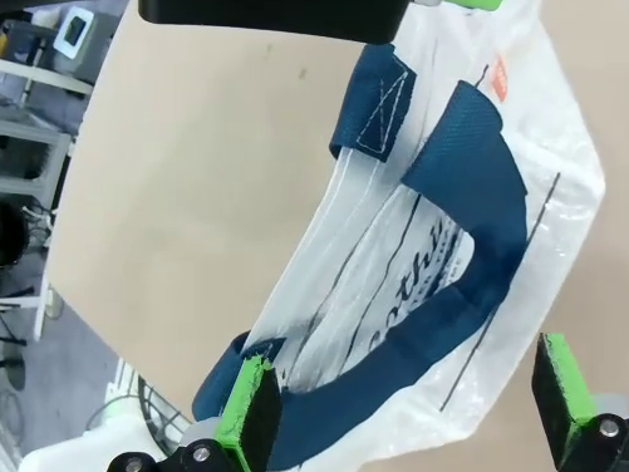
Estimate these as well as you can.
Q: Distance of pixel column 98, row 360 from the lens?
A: It's about 1773 mm away.
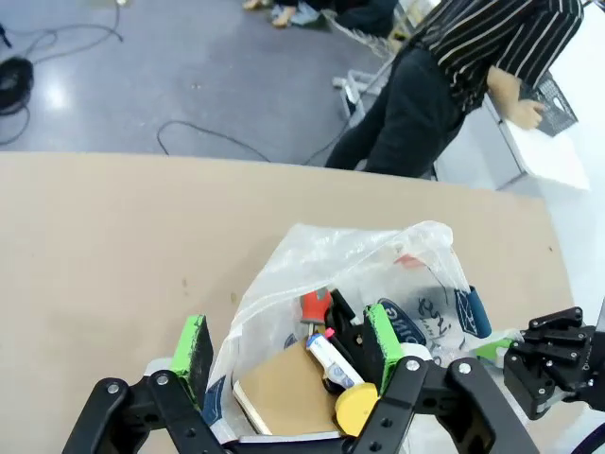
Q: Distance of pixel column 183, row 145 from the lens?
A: It's about 1452 mm away.
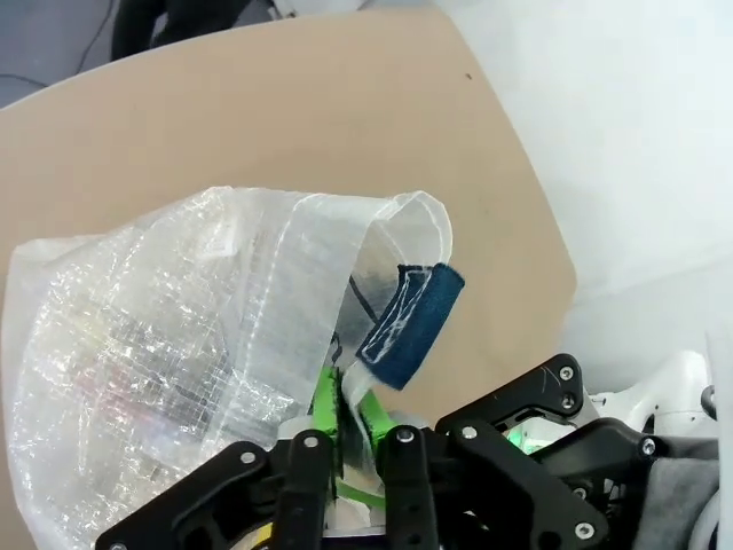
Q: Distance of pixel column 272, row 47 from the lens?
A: It's about 364 mm away.
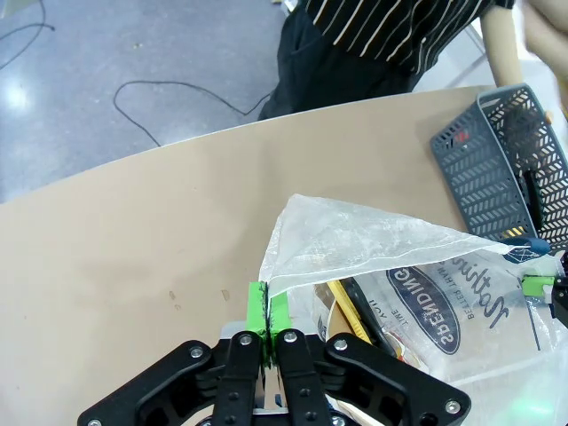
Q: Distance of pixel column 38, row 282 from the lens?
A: It's about 284 mm away.
